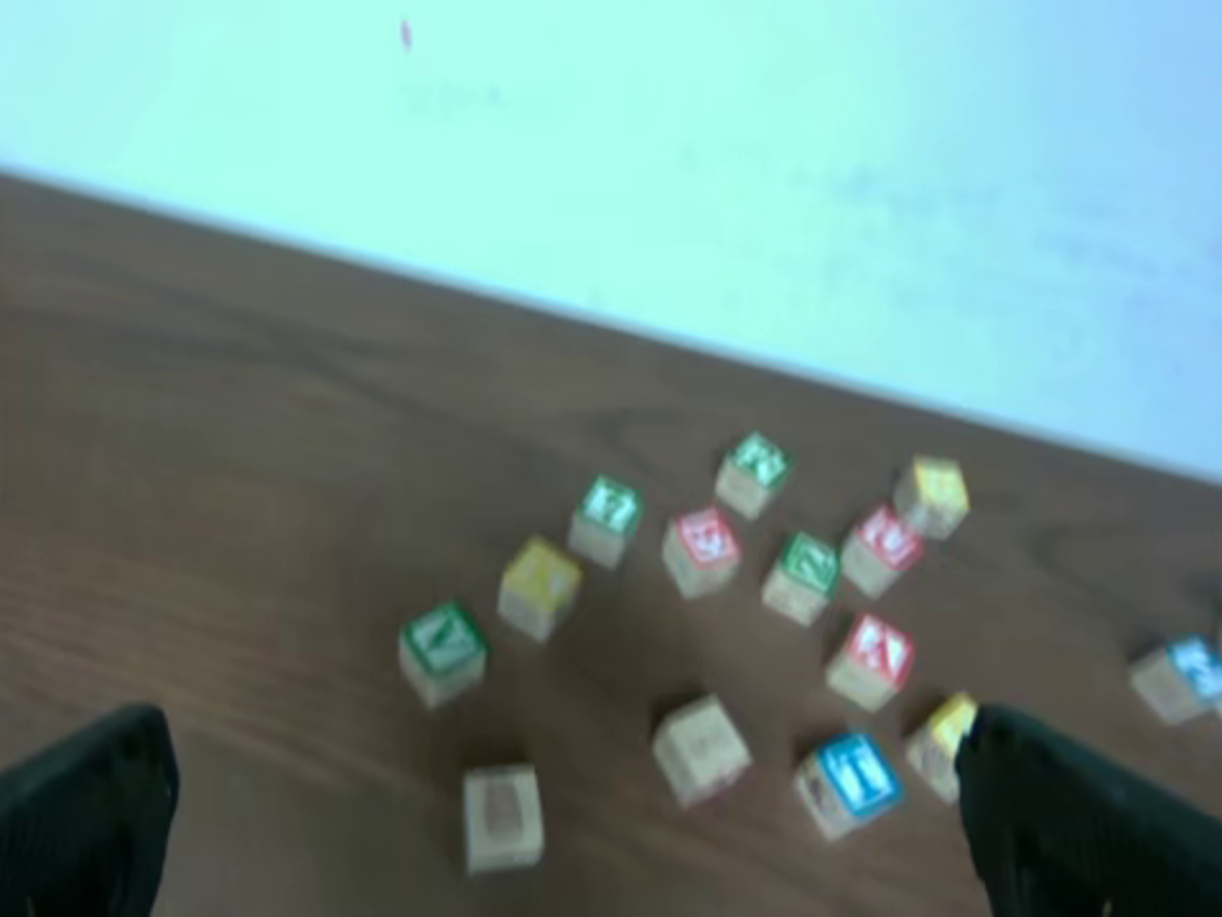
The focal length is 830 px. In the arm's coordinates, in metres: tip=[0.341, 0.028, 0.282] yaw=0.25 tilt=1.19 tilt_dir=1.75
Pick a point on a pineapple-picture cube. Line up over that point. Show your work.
Pineapple-picture cube: pixel (609, 510)
Going straight down, the gripper lands: below the picture
Gap right in the picture ~ 0.070 m
Gap up in the picture ~ 0.239 m
Picture right, in the arm's axes = (cos(yaw), sin(yaw)) = (cos(0.25), sin(0.25)) = (0.969, 0.247)
Picture up, in the arm's axes = (-sin(yaw), cos(yaw)) = (-0.247, 0.969)
Move = gap right * picture right + gap up * picture up = 0.070 * (0.969, 0.247) + 0.239 * (-0.247, 0.969) = (0.009, 0.249) m
Goal = tip + move = (0.341, 0.028) + (0.009, 0.249) = (0.350, 0.277) m
Length of the move = sqrt(0.009**2 + 0.249**2) = 0.249 m
Already lined up (within 0.02 m)? 0.249 >= 0.02, so no
